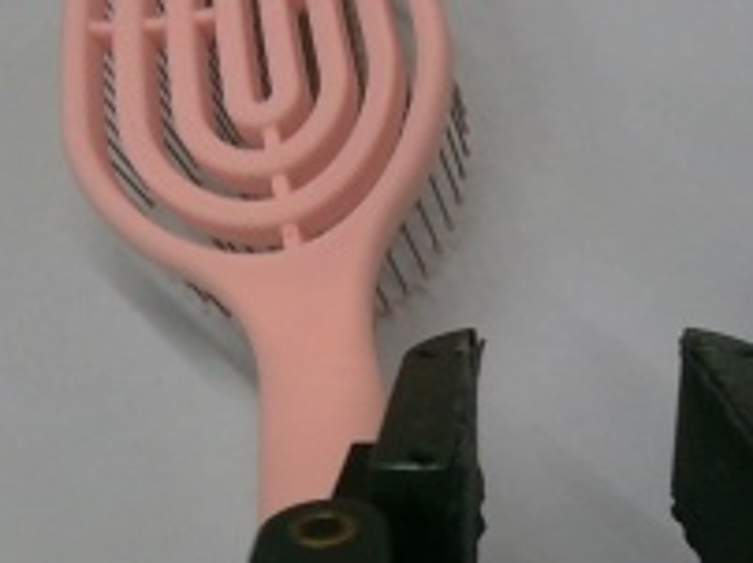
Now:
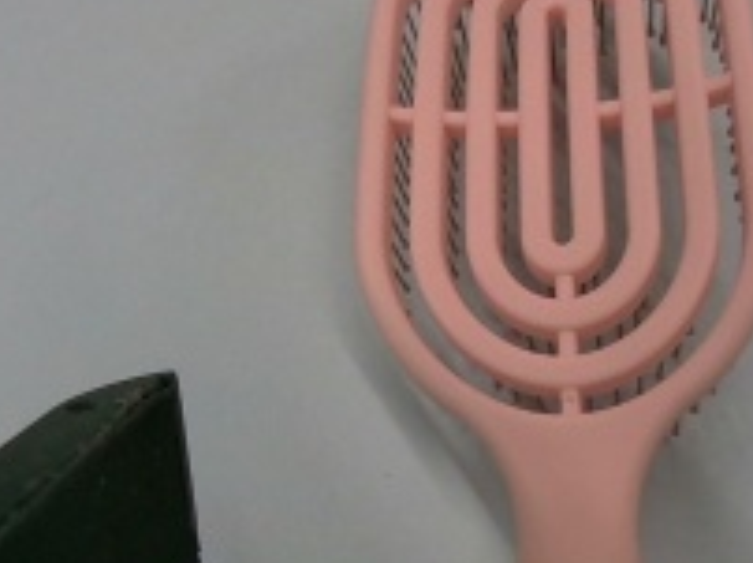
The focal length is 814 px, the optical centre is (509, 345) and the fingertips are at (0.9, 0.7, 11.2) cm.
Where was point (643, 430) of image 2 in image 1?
[361, 243]
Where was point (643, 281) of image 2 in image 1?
[338, 113]
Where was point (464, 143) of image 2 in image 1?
[165, 45]
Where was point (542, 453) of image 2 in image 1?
[268, 286]
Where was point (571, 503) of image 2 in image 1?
[302, 323]
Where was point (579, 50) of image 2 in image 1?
out of view
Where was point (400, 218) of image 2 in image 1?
[113, 115]
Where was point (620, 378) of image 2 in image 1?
[333, 204]
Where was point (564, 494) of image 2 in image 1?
[294, 316]
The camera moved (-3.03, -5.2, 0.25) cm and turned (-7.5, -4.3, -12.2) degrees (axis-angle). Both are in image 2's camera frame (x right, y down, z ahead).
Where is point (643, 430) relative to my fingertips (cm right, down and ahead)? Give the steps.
Match in image 1: (361, 243)
Lens distortion: small
Without the rotation = (361, 243) rotated by (7.5, 4.3, 12.2) degrees = (456, 111)
Shift in y = 111 - 430 = -319 px
Pixels from centre = 111 - 345 = -234 px
Depth = (focal length × move down - pixels from centre × move ahead) / shift = (814 × (-5.2) - (-234) × 0.25) / (-319) = (-4232.8 - (-58.5)) / (-319) = -4174.3 / (-319) = 13.1 cm
Right of the camera = (x - centre x) × depth / focal length = (643 - 509) × 13.1 / 814 = 2.2 cm
Down from the camera = (y - centre y) × depth / focal length = (430 - 345) × 13.1 / 814 = 1.4 cm
Offset = (right, down, depth) - fingertips = (2.2, 1.4, 13.1) - (0.9, 0.7, 11.2) = (1.3, 0.7, 1.9) cm
If I closed now, would that point be between the fingertips? no
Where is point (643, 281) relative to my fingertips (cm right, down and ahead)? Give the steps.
Match in image 1: (338, 113)
Lens distortion: small
Without the rotation = (338, 113) rotated by (7.5, 4.3, 12.2) degrees = (460, -30)
Shift in y = -30 - 281 = -311 px
Pixels from centre = -30 - 345 = -375 px
Depth = (focal length × move down - pixels from centre × move ahead) / shift = (814 × (-5.2) - (-375) × 0.25) / (-311) = (-4232.8 - (-93.75)) / (-311) = -4139.05 / (-311) = 13.3 cm
Right of the camera = (x - centre x) × depth / focal length = (643 - 509) × 13.3 / 814 = 2.2 cm
Down from the camera = (y - centre y) × depth / focal length = (281 - 345) × 13.3 / 814 = -1.0 cm
Offset = (right, down, depth) - fingertips = (2.2, -1.0, 13.3) - (0.9, 0.7, 11.2) = (1.3, -1.7, 2.1) cm
If I closed now, would that point be between the fingertips? no
